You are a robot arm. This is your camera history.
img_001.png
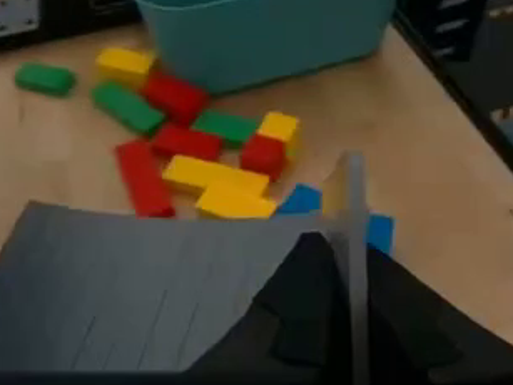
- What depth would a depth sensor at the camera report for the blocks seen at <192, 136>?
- 518 mm
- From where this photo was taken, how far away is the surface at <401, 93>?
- 552 mm
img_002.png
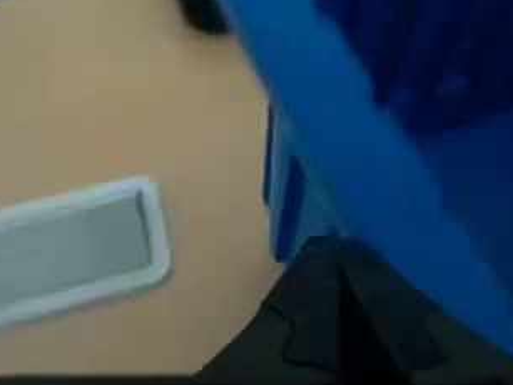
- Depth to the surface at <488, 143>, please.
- 288 mm
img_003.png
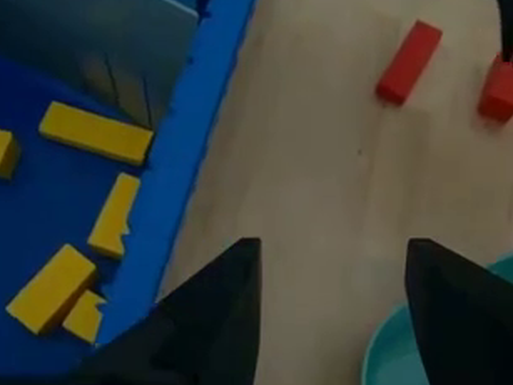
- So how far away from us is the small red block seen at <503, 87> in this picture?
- 476 mm
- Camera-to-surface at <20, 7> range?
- 385 mm
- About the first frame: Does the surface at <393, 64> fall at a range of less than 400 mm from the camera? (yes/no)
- no
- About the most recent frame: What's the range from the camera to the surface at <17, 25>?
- 416 mm
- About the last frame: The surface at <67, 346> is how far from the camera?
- 409 mm
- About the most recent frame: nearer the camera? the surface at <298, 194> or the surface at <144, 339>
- the surface at <144, 339>
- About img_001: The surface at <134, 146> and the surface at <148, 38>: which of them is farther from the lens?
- the surface at <148, 38>
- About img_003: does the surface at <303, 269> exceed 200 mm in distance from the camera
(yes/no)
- yes
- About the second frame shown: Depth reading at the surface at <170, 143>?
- 345 mm
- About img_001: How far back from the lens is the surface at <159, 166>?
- 511 mm
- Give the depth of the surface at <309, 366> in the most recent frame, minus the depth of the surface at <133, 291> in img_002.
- 108 mm
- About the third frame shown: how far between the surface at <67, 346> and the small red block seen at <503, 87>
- 424 mm
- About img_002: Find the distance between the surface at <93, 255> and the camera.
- 318 mm
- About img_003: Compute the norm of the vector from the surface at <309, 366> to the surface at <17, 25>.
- 341 mm
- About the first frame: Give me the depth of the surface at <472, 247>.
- 433 mm
